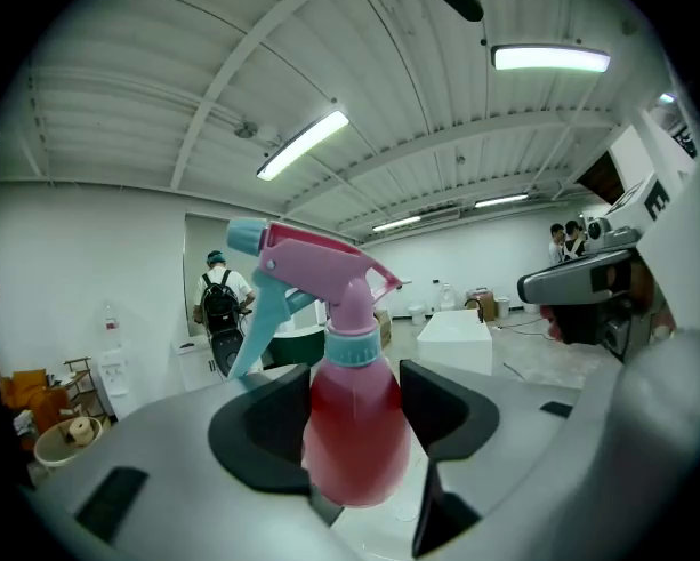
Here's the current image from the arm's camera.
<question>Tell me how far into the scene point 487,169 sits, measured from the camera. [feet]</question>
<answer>7.1</answer>
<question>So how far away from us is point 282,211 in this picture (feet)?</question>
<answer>9.5</answer>
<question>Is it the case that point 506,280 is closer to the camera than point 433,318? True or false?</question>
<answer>false</answer>
